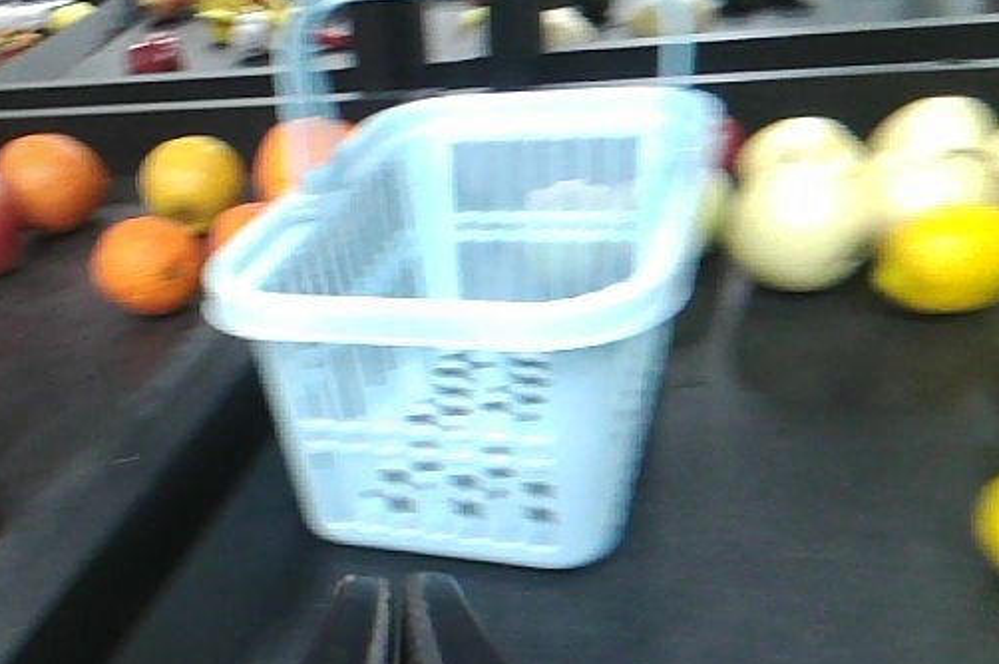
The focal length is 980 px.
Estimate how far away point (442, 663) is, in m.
0.094
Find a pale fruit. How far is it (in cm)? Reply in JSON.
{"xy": [799, 221], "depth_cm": 61.6}
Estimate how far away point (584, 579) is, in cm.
45.9
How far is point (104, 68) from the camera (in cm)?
151.6
